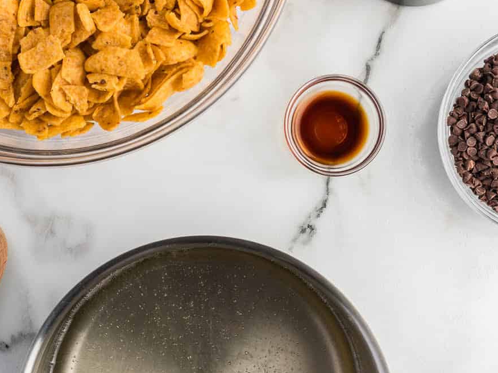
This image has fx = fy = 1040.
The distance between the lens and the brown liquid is 56.9 cm.
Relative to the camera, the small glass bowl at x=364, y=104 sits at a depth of 56.0 cm.
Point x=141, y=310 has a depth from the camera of 54.8 cm.
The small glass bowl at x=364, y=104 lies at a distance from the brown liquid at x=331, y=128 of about 2.2 cm.
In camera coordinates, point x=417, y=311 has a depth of 57.3 cm.
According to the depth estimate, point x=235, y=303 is 54.7 cm from the camera.
